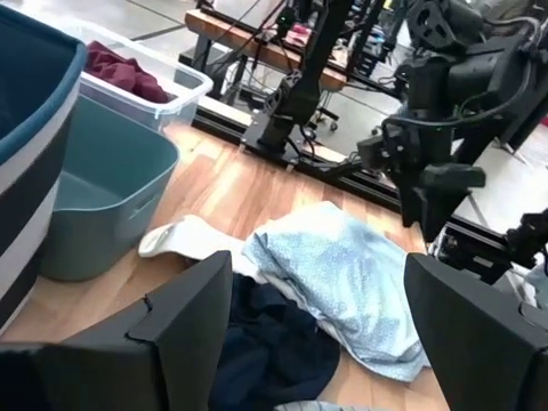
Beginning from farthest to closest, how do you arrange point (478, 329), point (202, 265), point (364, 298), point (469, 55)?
point (364, 298) → point (469, 55) → point (202, 265) → point (478, 329)

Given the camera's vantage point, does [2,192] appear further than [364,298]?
No

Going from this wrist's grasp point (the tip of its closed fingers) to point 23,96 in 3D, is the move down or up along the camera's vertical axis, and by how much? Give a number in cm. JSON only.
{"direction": "up", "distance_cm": 10.1}

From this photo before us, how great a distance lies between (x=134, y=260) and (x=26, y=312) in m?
0.129

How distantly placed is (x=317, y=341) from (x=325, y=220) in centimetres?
19.0

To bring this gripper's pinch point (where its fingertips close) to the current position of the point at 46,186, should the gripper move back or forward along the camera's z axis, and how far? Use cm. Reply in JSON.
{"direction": "forward", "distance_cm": 15.6}

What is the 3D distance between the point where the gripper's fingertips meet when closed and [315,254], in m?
0.401

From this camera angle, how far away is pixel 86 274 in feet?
1.369

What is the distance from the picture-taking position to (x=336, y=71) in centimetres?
211.1

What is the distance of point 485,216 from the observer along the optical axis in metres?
3.182

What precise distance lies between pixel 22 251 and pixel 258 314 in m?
0.247

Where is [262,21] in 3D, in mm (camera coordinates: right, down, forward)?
(-68, -1070, 2145)

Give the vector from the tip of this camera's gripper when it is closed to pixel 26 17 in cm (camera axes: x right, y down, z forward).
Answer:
(-18.3, -14.9, 14.8)

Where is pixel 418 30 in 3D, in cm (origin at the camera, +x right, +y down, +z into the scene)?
(17.5, -21.2, 44.0)

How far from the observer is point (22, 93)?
0.907 ft

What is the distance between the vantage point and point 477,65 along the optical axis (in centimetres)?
40.0

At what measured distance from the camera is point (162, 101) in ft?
1.947

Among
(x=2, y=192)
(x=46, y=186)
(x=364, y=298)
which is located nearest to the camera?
(x=2, y=192)

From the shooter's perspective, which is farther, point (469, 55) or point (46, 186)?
point (469, 55)

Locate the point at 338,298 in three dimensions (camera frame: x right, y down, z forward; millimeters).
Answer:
(84, 121, 476)

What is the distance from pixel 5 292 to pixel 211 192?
41.0 cm

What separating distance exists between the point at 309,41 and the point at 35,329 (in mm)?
620

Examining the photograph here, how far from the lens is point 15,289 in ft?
1.000

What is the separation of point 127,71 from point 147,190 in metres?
0.259

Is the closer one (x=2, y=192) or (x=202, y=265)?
(x=202, y=265)

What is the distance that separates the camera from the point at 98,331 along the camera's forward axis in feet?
0.203

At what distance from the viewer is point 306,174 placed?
869mm
